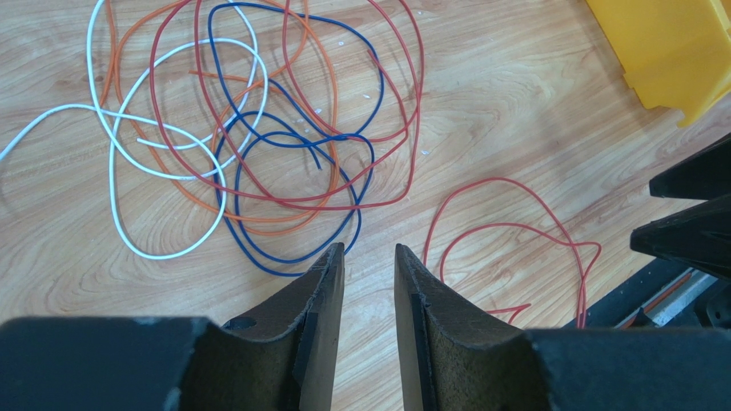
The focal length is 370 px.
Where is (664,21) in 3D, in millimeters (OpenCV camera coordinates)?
(228, -146, 285)

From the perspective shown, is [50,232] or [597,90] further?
[597,90]

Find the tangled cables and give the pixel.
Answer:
(292, 204)

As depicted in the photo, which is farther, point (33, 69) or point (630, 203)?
point (630, 203)

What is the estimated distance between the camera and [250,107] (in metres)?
0.225

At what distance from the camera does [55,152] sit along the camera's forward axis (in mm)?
191

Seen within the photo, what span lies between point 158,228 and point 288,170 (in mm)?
78

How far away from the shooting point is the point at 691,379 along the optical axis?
3.0 cm

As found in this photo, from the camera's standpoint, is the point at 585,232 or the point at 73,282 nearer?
the point at 73,282

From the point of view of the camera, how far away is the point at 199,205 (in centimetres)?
20.9

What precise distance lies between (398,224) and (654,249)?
0.478 ft

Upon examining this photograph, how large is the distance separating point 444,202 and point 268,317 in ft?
0.649

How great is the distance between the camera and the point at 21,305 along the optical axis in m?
0.179

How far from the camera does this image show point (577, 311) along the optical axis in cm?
28.0

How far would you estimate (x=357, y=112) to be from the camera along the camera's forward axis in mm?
247

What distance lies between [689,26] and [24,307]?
17.91 inches

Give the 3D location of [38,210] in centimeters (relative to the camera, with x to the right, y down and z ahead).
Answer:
(-16.8, 0.1, 18.6)

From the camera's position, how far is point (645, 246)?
20.7cm
